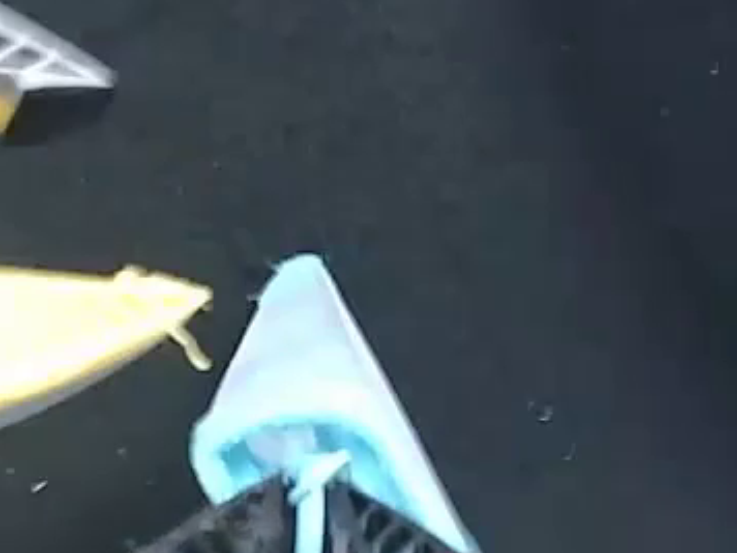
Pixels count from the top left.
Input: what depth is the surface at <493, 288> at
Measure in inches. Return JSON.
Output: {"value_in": 14.6}
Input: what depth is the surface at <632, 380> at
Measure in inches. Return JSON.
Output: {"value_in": 15.2}
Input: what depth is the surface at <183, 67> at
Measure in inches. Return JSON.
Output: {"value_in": 13.5}
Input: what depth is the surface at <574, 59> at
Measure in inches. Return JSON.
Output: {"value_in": 15.9}
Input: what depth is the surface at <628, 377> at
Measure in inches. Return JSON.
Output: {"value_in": 15.2}
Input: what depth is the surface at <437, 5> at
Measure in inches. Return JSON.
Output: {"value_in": 15.2}
